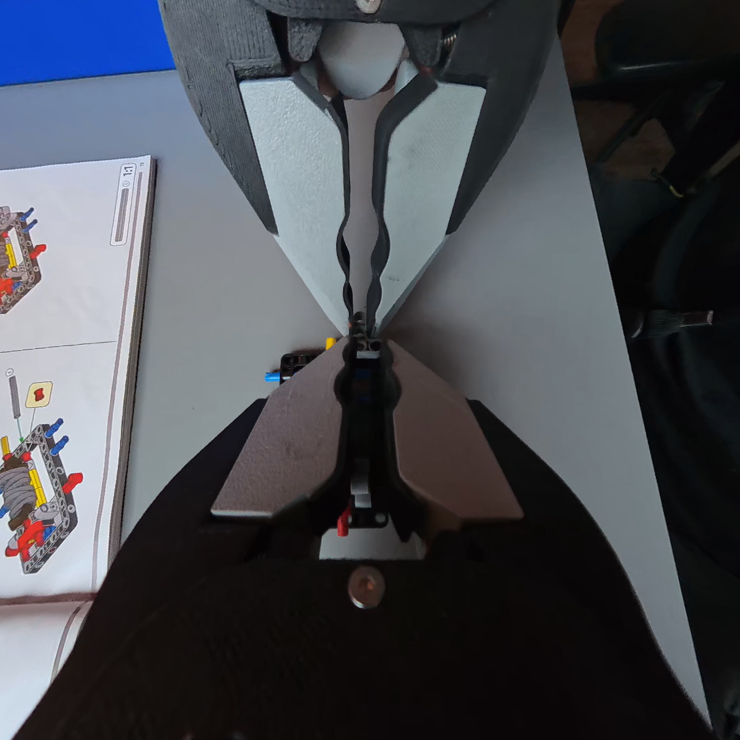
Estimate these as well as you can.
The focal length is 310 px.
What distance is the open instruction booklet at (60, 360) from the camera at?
17.9 cm
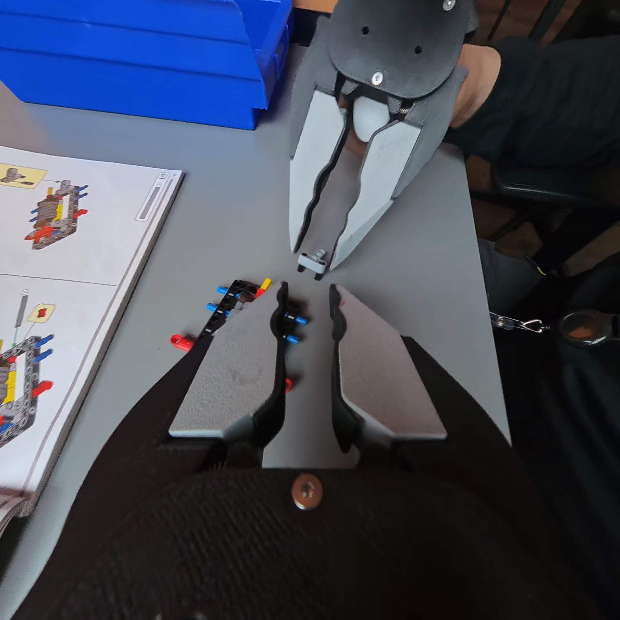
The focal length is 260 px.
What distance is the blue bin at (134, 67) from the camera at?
24.6 cm
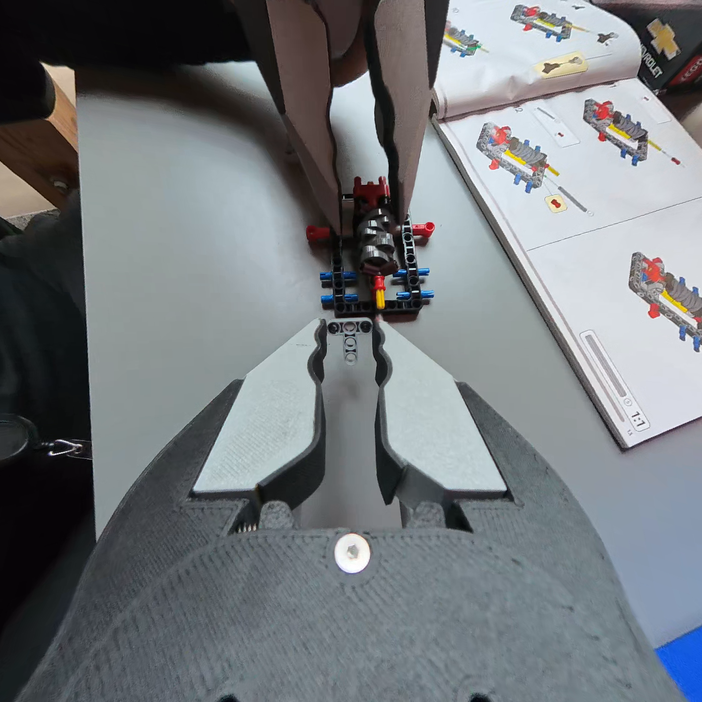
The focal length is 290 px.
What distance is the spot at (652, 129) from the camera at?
23.9 cm
